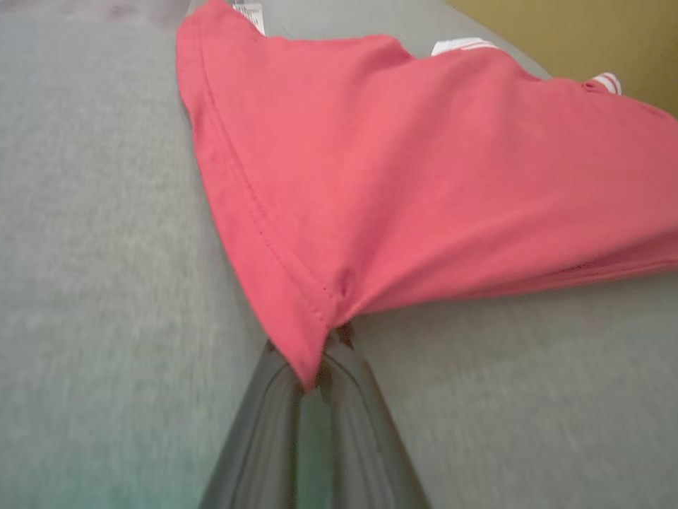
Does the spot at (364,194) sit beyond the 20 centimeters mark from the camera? no
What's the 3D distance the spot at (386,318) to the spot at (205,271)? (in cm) 6.3 centimeters
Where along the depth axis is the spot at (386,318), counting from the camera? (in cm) 12.0 centimeters
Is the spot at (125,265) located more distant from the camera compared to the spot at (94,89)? no
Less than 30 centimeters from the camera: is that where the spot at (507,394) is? yes
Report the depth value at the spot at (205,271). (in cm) 11.2 centimeters
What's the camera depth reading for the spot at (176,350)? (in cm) 9.3 centimeters
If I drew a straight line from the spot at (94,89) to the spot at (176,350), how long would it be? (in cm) 16.0 centimeters
